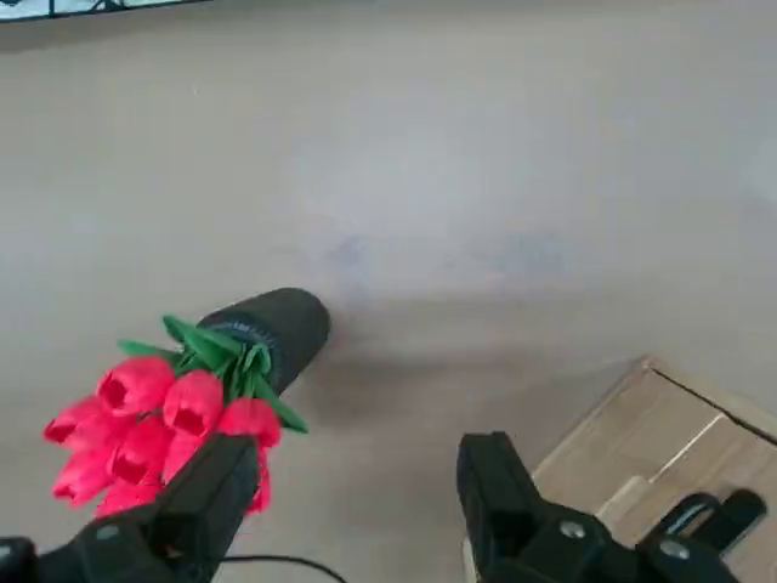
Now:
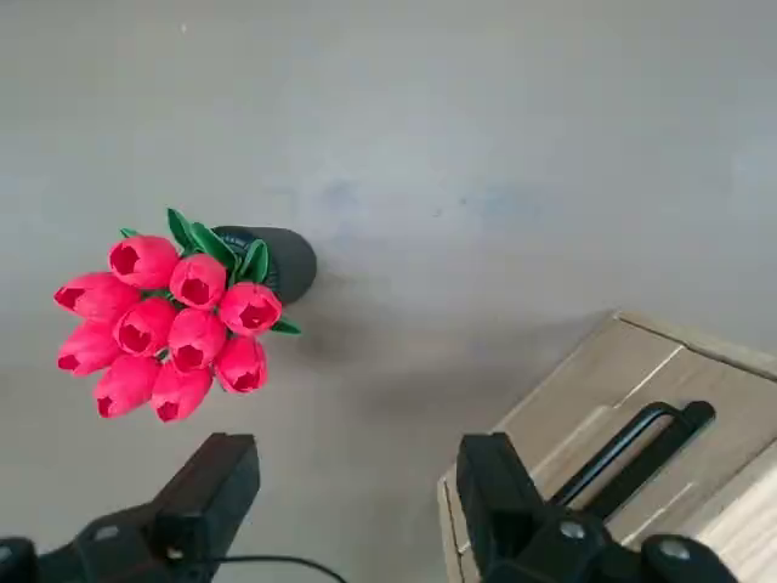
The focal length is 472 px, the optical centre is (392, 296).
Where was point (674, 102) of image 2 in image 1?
[700, 135]
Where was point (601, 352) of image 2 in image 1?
[632, 408]
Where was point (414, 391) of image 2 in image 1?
[435, 448]
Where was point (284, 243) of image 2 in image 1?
[292, 314]
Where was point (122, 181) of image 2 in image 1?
[130, 246]
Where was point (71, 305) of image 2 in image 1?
[60, 440]
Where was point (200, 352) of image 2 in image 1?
hidden
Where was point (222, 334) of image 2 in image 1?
hidden
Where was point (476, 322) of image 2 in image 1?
[497, 375]
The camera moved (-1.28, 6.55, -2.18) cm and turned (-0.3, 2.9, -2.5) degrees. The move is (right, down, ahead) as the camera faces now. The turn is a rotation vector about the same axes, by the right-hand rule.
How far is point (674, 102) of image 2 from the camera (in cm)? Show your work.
In image 1: (700, 135)
Lens distortion: small
With the camera's turn undone = (700, 135) rotated by (0.3, -2.9, 2.5) degrees = (674, 150)
Shift in y = 150 - 102 = 48 px
Pixels from centre = 150 - 296 = -146 px
Depth = (focal length * move down - pixels from centre * move ahead) / shift = (472 * 6.55 - (-146) * (-2.18)) / 48 = (3091.6 - 318.28) / 48 = 2773.32 / 48 = 57.8 cm
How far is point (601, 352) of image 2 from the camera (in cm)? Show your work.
In image 1: (632, 408)
Lens distortion: small
With the camera's turn undone = (632, 408) rotated by (0.3, -2.9, 2.5) degrees = (598, 412)
Shift in y = 412 - 352 = 60 px
Pixels from centre = 412 - 296 = 116 px
Depth = (focal length * move down - pixels from centre * move ahead) / shift = (472 * 6.55 - 116 * (-2.18)) / 60 = (3091.6 - (-252.88)) / 60 = 3344.48 / 60 = 55.7 cm
